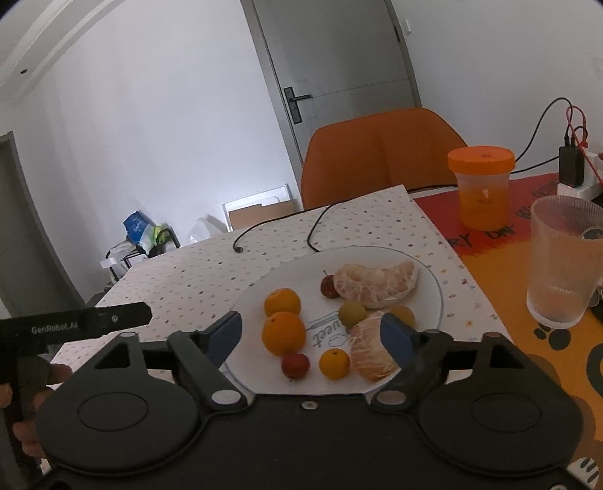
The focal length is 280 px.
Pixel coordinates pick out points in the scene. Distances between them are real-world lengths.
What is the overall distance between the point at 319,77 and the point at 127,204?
65.80 inches

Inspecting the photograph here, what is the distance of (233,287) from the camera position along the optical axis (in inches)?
16.05

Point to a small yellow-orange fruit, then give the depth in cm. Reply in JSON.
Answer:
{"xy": [333, 363], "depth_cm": 21.1}

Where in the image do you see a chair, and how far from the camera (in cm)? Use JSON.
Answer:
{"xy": [381, 150], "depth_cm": 73.0}

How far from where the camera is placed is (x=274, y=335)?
242 millimetres

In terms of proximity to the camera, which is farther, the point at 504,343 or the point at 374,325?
the point at 374,325

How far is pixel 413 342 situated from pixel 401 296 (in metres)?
0.17

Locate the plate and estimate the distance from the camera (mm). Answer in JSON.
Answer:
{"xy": [430, 274], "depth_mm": 246}

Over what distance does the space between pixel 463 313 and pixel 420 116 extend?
25.28 inches

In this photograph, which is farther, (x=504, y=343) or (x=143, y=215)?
(x=143, y=215)

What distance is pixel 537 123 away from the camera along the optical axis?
22.79 inches

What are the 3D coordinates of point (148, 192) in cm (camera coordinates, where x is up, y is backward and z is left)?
(42.6, -180.4, 118.9)

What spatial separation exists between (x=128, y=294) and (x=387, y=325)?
56.1 cm

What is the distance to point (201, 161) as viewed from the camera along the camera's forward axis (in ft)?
5.62

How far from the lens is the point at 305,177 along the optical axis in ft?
2.34

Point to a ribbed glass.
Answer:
(561, 264)

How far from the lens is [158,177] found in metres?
1.75

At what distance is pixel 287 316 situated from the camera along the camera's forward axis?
25.3cm

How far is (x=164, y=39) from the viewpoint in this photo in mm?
1296

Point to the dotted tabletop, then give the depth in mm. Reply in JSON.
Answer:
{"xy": [196, 279], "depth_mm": 467}

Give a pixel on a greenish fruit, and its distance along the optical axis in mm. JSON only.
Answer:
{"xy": [353, 313], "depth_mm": 259}

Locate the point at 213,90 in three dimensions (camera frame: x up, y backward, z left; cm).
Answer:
(100.4, -149.2, 60.4)

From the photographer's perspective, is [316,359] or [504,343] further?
[316,359]
